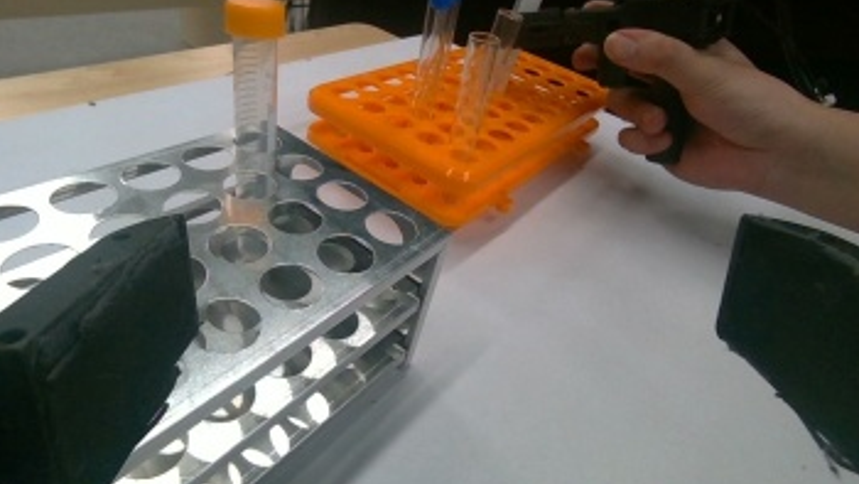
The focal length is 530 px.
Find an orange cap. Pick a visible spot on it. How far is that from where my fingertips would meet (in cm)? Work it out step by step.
Where the fingertips would meet: pixel (446, 233), depth ≈ 11.2 cm
Orange cap: pixel (254, 13), depth ≈ 18.0 cm
Forward = object depth − fingertip depth = 18.0 − 11.2 = 6.8 cm
Right of the fingertips ≈ -5.9 cm
Down from the fingertips ≈ -7.3 cm
Distance = √(forward² + right² + down²) = √(6.8² + (-5.9)² + (-7.3)²) = 11.6 cm
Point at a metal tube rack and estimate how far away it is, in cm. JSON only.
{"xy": [315, 269], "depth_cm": 16.3}
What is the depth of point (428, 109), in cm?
33.1
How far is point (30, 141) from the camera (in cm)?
31.0
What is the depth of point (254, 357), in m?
0.134
